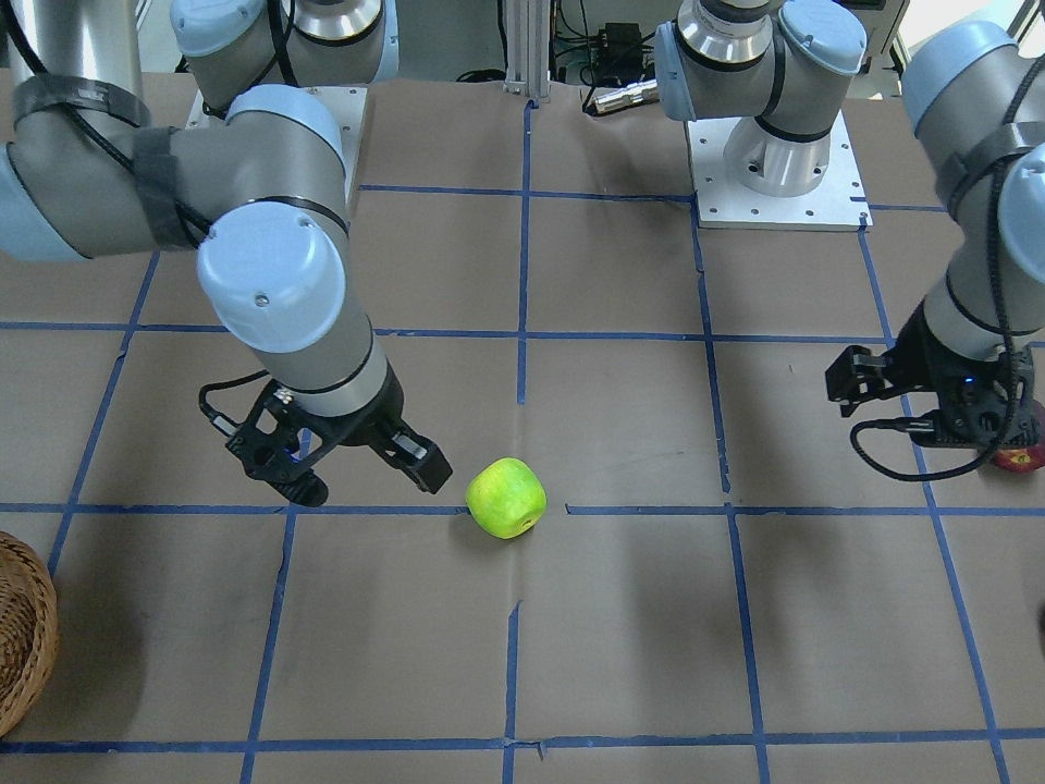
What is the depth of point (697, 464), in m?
0.895
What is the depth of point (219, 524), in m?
0.830
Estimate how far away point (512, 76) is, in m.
1.163
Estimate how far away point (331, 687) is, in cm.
75.1
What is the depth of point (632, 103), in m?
1.177
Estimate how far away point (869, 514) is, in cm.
86.9
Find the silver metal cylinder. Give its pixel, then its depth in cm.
(624, 96), 117.5 cm
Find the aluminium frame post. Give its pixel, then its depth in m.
(526, 32), 1.099 m
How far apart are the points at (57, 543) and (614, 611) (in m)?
0.597
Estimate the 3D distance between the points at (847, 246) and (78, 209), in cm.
92.4
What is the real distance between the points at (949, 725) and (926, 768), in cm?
5.0
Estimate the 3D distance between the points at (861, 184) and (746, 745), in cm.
80.9
